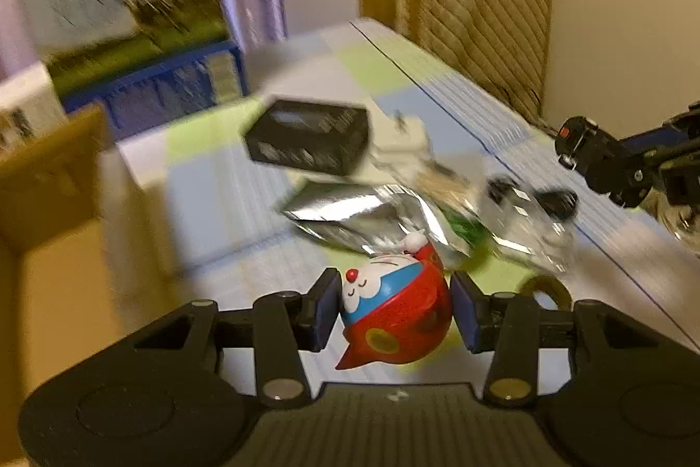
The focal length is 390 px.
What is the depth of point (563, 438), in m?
0.045
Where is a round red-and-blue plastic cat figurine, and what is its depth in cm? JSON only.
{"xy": [395, 300], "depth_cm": 12.8}
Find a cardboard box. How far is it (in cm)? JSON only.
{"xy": [206, 77], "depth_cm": 47.8}
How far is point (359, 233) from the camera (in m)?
0.330
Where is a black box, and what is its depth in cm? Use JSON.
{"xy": [310, 136], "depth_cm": 39.4}
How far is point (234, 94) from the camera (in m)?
0.516
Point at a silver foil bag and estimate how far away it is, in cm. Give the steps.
Pixel: (366, 218)
Edge pixels: (285, 202), (456, 232)
Size in the image = sqrt((456 - 285)^2 + (232 - 202)^2) = 174 px
Real size: about 15.4 cm
Distance = focal length * real size / size in the image = 390 * 15.4 / 174 = 34.5 cm
